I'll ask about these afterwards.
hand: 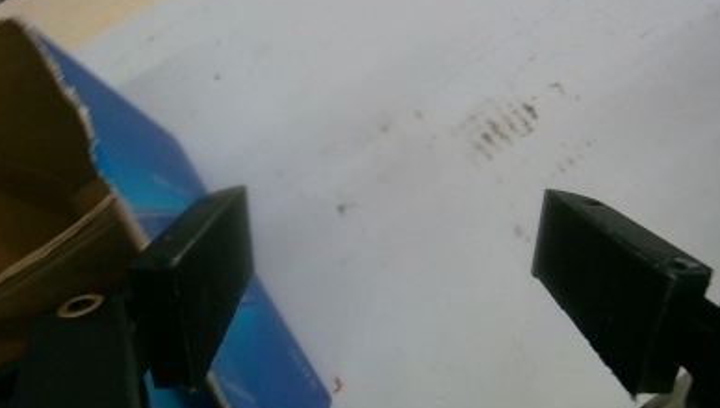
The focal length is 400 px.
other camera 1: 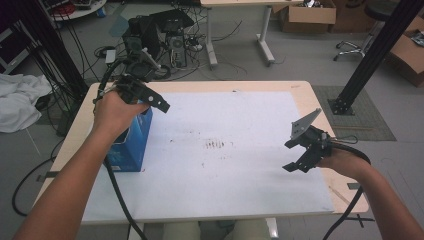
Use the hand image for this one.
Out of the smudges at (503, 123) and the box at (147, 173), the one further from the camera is the smudges.
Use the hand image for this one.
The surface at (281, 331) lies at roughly 28 centimeters from the camera.
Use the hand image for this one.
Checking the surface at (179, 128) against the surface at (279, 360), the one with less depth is the surface at (279, 360).
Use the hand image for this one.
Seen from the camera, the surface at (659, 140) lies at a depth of 34 centimeters.
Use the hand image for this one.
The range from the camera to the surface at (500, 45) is 35 centimeters.
